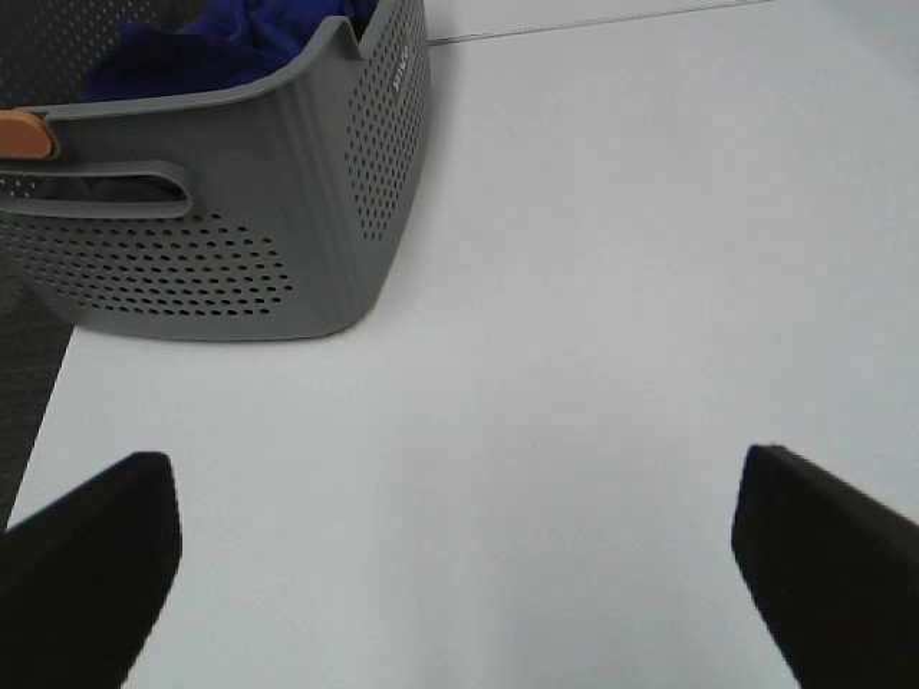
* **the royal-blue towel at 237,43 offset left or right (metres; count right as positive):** -0.14
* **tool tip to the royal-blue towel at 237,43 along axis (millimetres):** 417
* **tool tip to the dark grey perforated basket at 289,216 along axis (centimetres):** 27
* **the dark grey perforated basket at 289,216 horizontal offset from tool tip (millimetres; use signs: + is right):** -85
